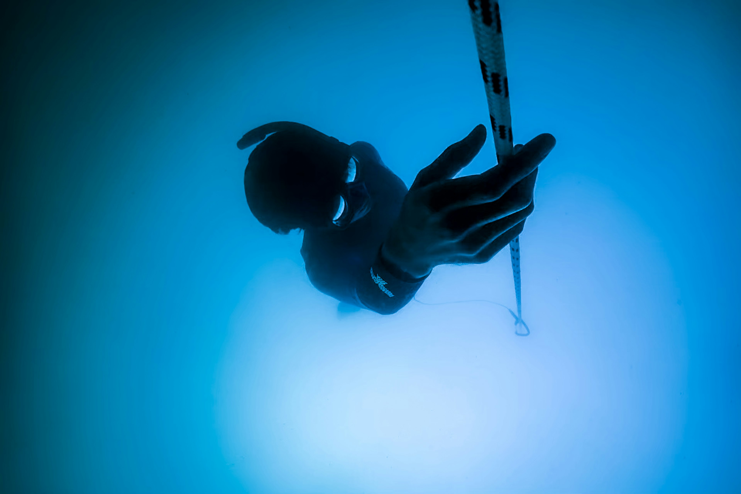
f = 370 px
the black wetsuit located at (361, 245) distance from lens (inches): 30.3
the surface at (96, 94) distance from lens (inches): 31.9
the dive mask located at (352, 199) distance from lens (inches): 26.4
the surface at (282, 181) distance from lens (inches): 22.7
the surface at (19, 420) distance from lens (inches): 37.2
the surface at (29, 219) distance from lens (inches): 31.0
